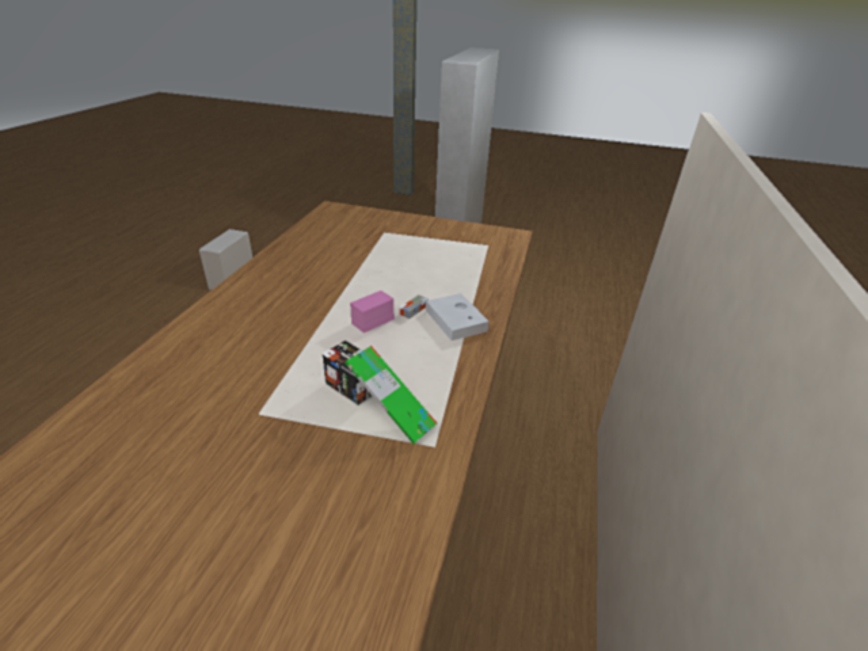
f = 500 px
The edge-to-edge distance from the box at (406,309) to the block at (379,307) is 2 centimetres.
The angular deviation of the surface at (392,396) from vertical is 62 degrees.
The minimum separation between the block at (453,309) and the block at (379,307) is 7 centimetres.
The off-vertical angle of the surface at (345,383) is 0 degrees.
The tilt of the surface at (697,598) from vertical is 0 degrees.
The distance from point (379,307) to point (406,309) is 6 centimetres.
